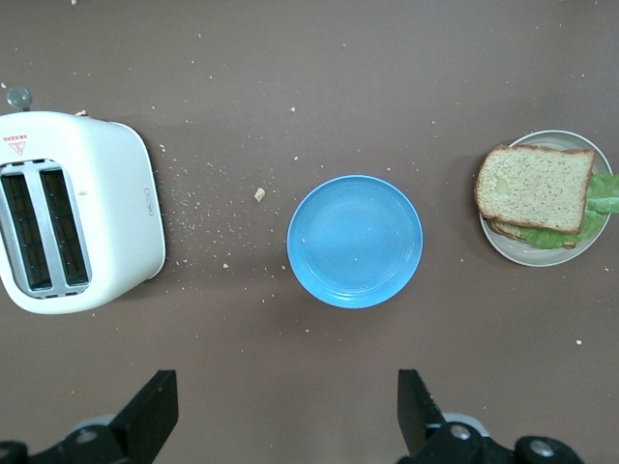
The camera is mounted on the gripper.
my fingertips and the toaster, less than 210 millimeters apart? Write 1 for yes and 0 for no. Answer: 0
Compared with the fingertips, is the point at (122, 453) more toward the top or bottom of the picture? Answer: bottom
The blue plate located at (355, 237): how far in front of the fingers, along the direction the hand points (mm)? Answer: 401
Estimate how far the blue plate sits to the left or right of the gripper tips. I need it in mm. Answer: 73 to the right
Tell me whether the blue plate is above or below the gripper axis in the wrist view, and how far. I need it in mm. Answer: 26 up
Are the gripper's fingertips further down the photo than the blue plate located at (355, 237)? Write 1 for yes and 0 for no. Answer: 1
